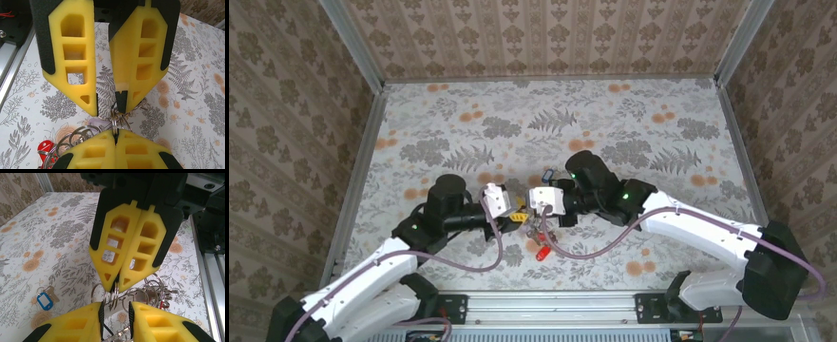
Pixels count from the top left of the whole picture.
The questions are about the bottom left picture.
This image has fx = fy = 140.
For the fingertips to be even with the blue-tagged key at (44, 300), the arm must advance 15.7 centimetres.
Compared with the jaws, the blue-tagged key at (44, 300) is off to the left.
